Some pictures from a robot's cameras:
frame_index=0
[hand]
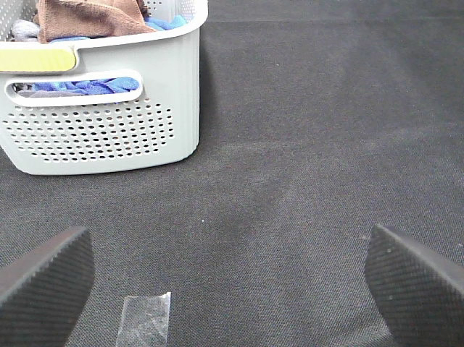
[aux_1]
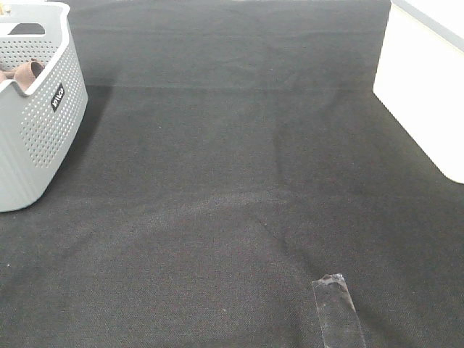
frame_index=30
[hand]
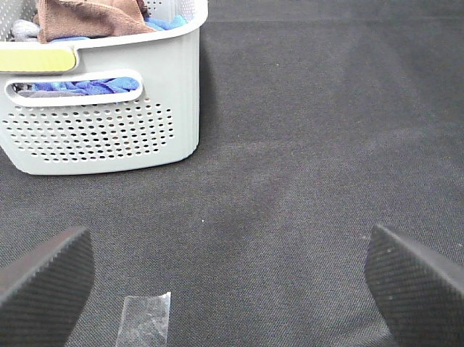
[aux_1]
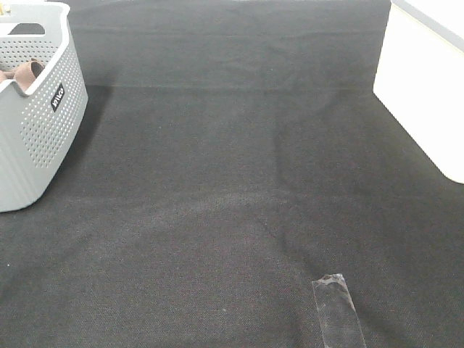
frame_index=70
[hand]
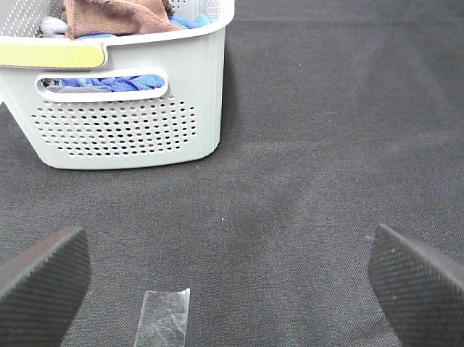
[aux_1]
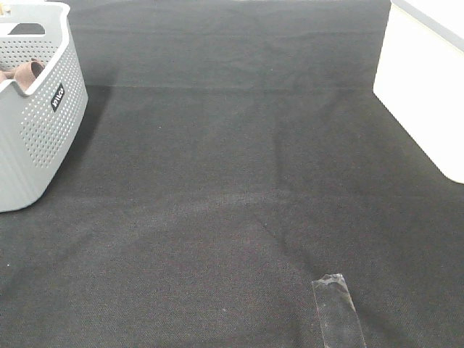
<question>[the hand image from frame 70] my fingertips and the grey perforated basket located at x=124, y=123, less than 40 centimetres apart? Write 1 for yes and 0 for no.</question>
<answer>1</answer>
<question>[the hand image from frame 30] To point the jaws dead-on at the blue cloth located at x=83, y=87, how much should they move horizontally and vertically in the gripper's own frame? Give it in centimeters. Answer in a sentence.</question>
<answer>Shift 16.4 centimetres left and 0.2 centimetres up.</answer>
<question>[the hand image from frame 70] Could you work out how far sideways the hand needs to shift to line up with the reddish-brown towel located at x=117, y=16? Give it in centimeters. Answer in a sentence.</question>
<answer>My estimate is 13.7 centimetres left.</answer>
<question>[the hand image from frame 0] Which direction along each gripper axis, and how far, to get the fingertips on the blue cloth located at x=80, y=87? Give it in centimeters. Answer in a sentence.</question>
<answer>It's 16.8 centimetres left, 0.2 centimetres up and 31.6 centimetres forward.</answer>
